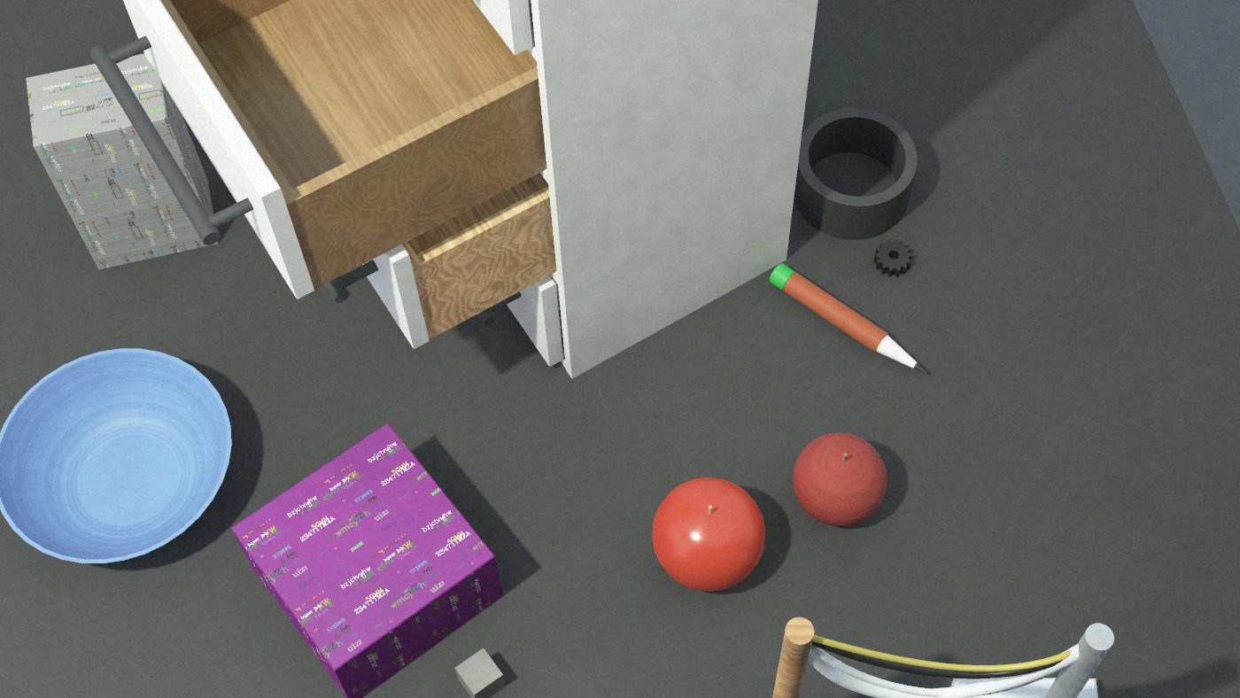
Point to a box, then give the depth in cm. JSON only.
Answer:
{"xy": [370, 562], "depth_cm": 117.7}

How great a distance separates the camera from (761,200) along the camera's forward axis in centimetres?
127.4

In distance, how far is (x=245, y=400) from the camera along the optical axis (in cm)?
132.4

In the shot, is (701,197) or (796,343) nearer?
(701,197)

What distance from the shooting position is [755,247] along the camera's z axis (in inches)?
52.28

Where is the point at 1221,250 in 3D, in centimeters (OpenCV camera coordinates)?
(47.4, -7.8, 137.3)

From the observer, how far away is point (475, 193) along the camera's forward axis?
108.6cm

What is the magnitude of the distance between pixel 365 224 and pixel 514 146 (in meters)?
0.104

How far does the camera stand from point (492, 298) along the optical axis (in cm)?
119.8

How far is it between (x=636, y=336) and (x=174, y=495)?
1.194ft

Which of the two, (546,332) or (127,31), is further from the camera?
(127,31)

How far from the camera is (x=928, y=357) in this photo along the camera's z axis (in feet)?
4.367

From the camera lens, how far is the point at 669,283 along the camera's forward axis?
4.249 feet

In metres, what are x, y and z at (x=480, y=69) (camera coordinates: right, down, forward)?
(-0.092, -0.184, 1.146)

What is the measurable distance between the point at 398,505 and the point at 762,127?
14.17 inches

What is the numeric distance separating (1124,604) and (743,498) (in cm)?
28.3

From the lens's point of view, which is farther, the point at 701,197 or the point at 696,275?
the point at 696,275

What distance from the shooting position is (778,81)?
1.156 m
